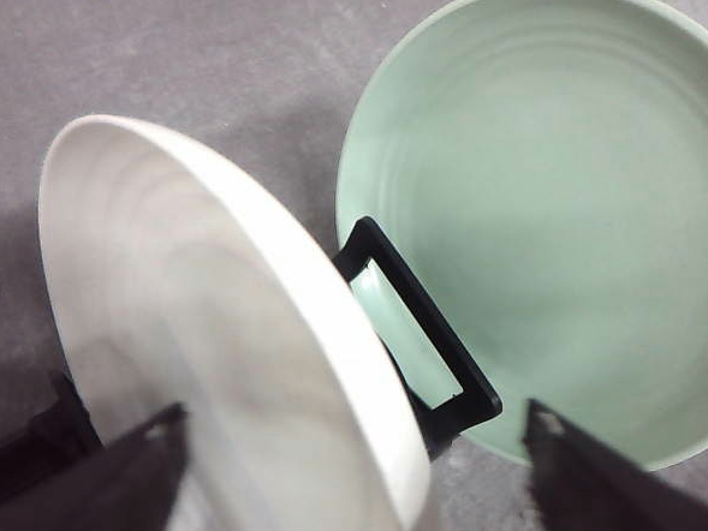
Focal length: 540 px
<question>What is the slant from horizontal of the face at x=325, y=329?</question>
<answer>Roughly 21 degrees.</answer>
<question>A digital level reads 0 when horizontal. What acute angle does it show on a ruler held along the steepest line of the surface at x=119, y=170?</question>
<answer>Roughly 85 degrees.</answer>
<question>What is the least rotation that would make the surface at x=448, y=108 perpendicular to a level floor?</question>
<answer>Roughly 18 degrees.</answer>
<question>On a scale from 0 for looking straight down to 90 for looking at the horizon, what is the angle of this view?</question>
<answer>Roughly 27 degrees.</answer>
